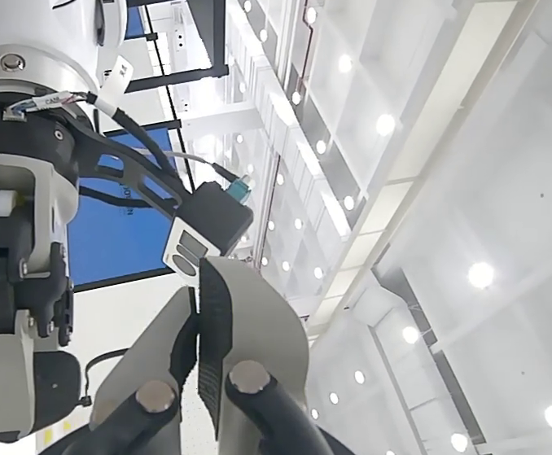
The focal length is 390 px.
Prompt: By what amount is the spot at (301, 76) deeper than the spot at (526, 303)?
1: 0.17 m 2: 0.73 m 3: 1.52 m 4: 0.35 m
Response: 3

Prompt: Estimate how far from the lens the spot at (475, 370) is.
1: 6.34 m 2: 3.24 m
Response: 2

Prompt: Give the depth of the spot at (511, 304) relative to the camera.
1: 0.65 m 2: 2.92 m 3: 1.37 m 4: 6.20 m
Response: 2

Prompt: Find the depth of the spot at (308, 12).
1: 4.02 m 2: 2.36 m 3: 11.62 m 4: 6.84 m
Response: 1

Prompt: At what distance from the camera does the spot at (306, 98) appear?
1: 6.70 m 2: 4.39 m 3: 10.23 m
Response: 2

